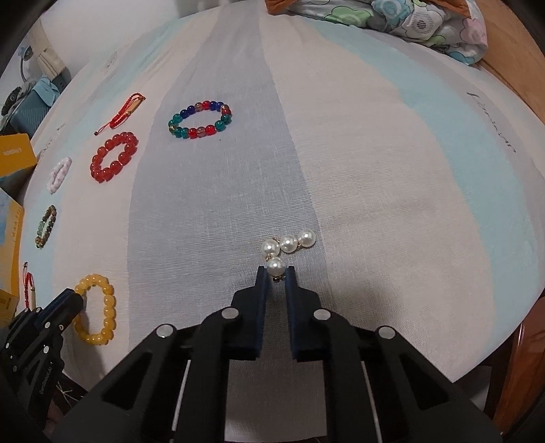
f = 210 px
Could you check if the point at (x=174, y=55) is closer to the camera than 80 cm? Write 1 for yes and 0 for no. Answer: 1
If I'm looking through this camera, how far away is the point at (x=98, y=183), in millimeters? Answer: Around 170 mm
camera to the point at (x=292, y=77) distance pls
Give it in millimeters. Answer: Around 215 mm
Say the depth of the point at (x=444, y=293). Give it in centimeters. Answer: Around 11 cm
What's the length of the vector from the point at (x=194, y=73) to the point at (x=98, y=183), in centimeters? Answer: Around 22 cm
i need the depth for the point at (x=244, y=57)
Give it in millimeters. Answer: Around 264 mm
